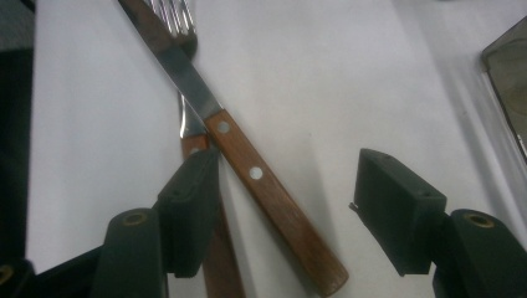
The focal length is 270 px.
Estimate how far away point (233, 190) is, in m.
0.13
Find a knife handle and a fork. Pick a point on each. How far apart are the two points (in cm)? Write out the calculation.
Knife handle: pixel (321, 263), depth ≈ 11.6 cm
Fork: pixel (224, 284), depth ≈ 9.9 cm
Gap in the image plane ≈ 3.9 cm
Depth gap = 11.6 − 9.9 = 1.7 cm
Distance = √(gap in the image plane² + depth gap²) = √(3.9² + 1.7²) = 4.3 cm
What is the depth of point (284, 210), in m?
0.12
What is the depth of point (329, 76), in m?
0.15
